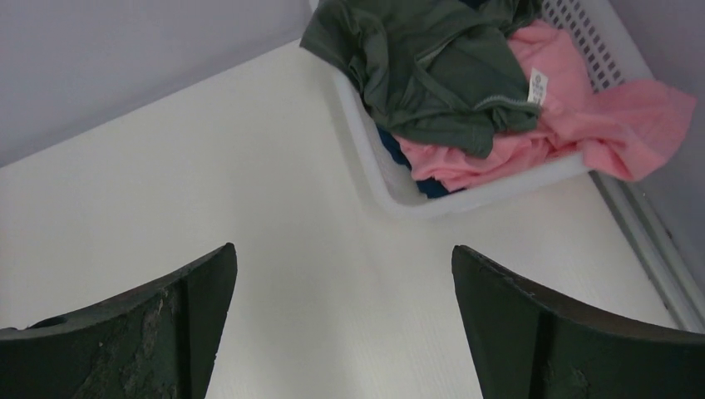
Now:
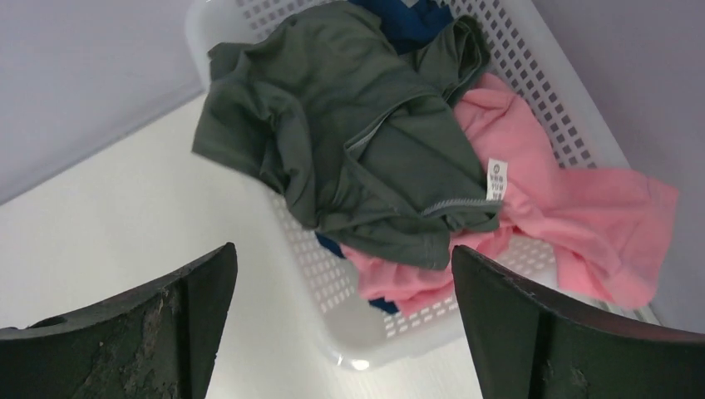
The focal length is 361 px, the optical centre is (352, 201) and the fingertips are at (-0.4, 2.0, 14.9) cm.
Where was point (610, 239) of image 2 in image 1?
[631, 128]
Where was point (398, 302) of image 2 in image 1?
[445, 179]
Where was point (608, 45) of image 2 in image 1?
out of view
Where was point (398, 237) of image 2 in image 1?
[452, 125]
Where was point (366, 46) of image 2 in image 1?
out of view
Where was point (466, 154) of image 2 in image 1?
[513, 67]
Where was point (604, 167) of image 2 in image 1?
[631, 81]
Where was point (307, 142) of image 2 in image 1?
[386, 53]
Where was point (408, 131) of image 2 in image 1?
[467, 51]
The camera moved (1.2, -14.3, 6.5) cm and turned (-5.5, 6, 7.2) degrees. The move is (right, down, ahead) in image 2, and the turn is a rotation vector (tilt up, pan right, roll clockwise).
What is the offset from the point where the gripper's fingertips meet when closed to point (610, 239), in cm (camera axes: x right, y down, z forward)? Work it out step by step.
Match in image 1: (631, 128)
Lens distortion: small
Without the rotation = (631, 128) rotated by (5.5, -6, -7.2) degrees = (569, 67)
Shift in y = 67 - 239 = -172 px
Pixels from centre = 67 - 201 = -134 px
Depth = (focal length · move down - pixels from centre · move ahead) / shift = (361 · (-14.3) - (-134) · 6.5) / (-172) = (-5162.3 - (-871)) / (-172) = -4291.3 / (-172) = 24.9 cm
Right of the camera ≈ 18.1 cm
Down from the camera ≈ 2.7 cm
From the fingertips = (right, down, depth) - fingertips = (18.1, 2.7, 24.9) - (-0.4, 2.0, 14.9) = (18.5, 0.7, 10.0) cm
Between the fingers? no
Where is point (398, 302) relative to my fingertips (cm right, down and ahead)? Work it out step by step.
Match in image 1: (445, 179)
Lens distortion: small
Without the rotation = (445, 179) rotated by (5.5, -6, -7.2) degrees = (401, 136)
Shift in y = 136 - 302 = -166 px
Pixels from centre = 136 - 201 = -65 px
Depth = (focal length · move down - pixels from centre · move ahead) / shift = (361 · (-14.3) - (-65) · 6.5) / (-166) = (-5162.3 - (-422.5)) / (-166) = -4739.8 / (-166) = 28.6 cm
Right of the camera = (x - centre x) · depth / focal length = (398 - 352) · 28.6 / 361 = 3.6 cm
Down from the camera = (y - centre y) · depth / focal length = (302 - 201) · 28.6 / 361 = 8.0 cm
From the fingertips = (right, down, depth) - fingertips = (3.6, 8.0, 28.6) - (-0.4, 2.0, 14.9) = (4.0, 6.0, 13.7) cm
Between the fingers? no
